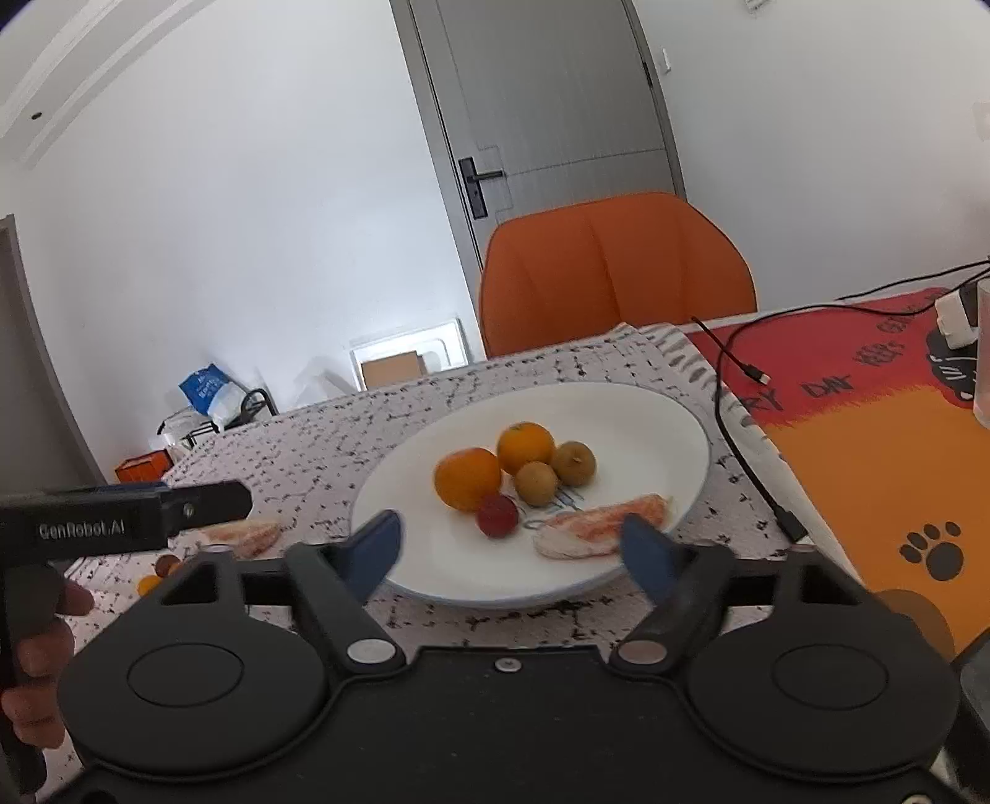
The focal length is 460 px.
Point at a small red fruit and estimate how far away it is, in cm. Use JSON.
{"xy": [497, 515], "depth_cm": 24.3}
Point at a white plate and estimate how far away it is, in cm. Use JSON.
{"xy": [650, 433], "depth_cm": 27.2}
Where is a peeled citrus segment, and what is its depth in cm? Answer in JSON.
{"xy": [604, 523], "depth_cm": 20.8}
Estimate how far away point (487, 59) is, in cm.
130.9
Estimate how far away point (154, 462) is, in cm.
183.1
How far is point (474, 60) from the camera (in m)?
1.308
